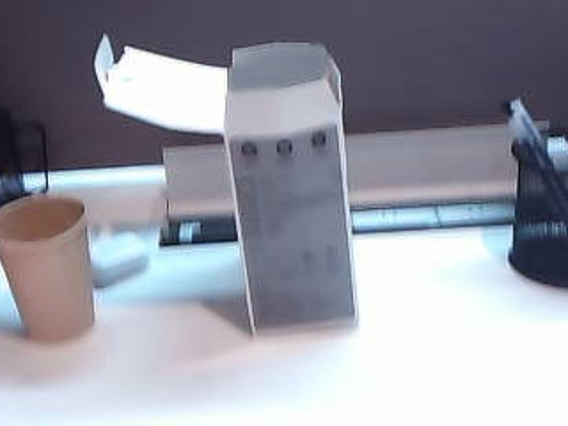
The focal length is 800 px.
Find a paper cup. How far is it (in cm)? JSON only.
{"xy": [34, 242], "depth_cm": 62.4}
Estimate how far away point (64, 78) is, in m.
0.790
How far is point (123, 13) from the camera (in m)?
0.759
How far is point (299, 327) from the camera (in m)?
0.596
